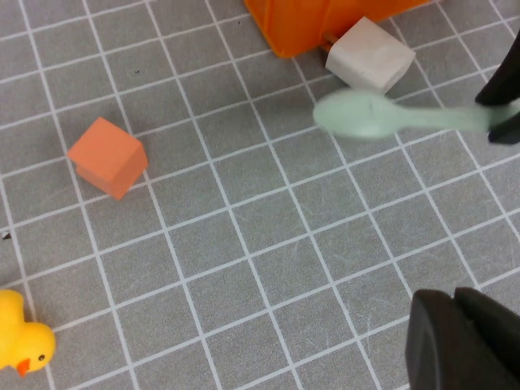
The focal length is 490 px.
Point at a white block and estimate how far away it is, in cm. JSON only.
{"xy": [370, 55], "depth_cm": 41.0}
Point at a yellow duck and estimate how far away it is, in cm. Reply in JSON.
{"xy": [20, 342], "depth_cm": 29.3}
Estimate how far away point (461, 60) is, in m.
0.449
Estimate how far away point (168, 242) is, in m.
0.367
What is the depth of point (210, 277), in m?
0.361
